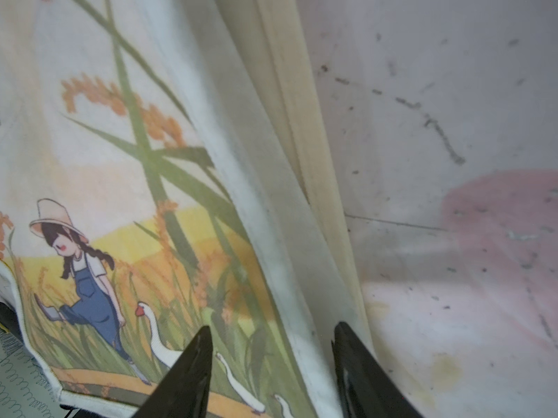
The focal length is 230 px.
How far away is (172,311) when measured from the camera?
134 mm

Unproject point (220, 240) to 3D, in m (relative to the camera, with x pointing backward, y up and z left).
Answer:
(-0.104, -0.013, 0.026)

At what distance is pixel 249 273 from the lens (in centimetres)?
11.0

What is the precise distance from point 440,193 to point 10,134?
0.21 meters

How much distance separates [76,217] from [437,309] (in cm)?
18.9

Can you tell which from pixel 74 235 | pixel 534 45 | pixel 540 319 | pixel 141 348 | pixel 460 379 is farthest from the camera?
pixel 141 348

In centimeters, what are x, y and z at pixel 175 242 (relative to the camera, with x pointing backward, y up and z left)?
(-11.0, -1.5, 4.9)

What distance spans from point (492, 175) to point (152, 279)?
15.4cm

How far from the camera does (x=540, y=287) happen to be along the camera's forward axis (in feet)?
0.28

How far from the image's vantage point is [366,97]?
0.08m

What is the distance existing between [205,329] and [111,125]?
83mm

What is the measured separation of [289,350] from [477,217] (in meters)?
0.10

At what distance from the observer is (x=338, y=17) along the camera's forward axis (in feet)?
0.24

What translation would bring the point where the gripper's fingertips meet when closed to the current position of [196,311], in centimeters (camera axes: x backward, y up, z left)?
(-3.2, -0.3, 4.2)

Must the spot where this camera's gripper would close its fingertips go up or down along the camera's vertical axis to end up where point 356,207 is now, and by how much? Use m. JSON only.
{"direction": "up", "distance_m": 0.050}

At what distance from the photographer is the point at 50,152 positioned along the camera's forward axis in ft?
0.37

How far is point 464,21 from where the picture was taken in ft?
0.21

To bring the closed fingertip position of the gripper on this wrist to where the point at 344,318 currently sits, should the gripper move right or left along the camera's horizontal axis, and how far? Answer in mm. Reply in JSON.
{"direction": "right", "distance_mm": 31}

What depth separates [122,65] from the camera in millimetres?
75

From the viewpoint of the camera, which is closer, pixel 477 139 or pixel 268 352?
pixel 477 139

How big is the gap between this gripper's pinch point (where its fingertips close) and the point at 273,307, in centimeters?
1.8

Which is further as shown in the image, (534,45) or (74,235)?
(74,235)

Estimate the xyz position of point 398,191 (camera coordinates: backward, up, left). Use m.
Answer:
(-0.089, 0.006, -0.044)

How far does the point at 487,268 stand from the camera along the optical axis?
0.293ft

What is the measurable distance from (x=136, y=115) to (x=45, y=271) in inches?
6.95

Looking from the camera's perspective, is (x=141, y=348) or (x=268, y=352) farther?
(x=141, y=348)

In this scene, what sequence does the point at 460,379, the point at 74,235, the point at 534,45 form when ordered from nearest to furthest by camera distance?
the point at 534,45, the point at 460,379, the point at 74,235
